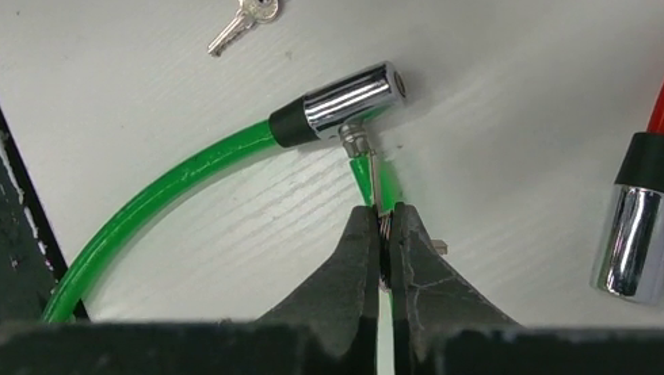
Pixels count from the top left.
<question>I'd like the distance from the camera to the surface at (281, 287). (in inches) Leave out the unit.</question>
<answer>10</answer>
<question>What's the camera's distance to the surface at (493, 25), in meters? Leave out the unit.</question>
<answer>0.24</answer>
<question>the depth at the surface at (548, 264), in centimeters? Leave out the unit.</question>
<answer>23</answer>
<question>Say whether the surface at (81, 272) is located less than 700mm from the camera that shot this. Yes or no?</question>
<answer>yes</answer>
